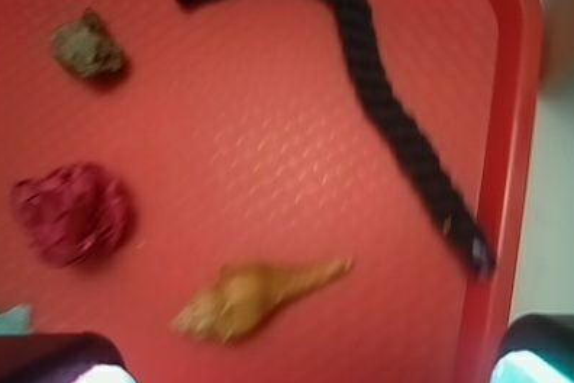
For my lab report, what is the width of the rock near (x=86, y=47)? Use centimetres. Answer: 2.9 centimetres
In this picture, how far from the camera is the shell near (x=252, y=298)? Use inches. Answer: 8.3 inches
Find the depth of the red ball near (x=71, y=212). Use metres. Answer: 0.207 metres
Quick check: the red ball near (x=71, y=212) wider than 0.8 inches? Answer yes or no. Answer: yes
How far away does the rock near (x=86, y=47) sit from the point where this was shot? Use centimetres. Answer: 22.7 centimetres
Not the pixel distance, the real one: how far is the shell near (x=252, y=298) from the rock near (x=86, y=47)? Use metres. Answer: 0.143 metres
